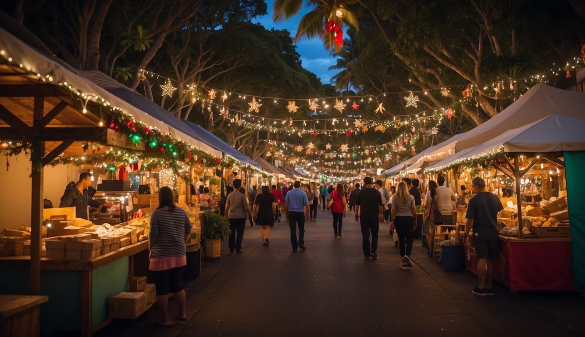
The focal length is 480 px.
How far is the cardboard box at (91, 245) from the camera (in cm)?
527.3
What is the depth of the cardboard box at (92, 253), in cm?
528.5
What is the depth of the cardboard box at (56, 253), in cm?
528.9
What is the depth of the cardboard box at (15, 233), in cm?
611.3
